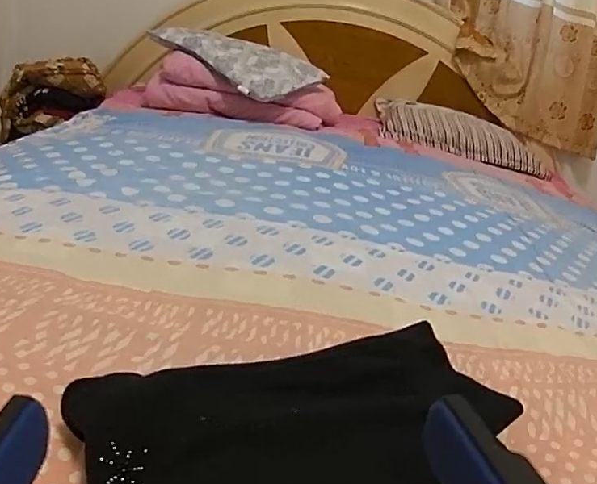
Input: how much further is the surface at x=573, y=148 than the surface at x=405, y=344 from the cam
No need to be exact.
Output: 150 cm
